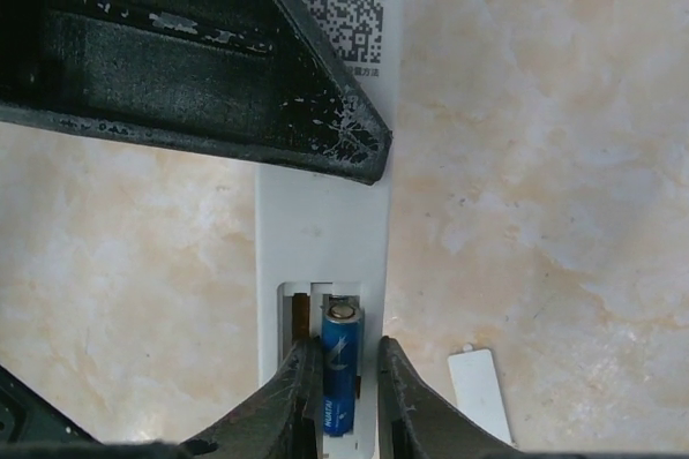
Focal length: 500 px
Find the distance between the blue battery at [342, 316] and the camera. Measure in cm. -> 13.6 centimeters.
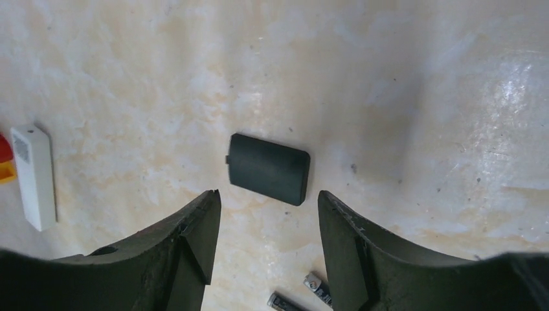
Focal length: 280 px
Find the distance between the dark battery at [267, 164] and the camera. Measure in cm. -> 18.2 centimeters.
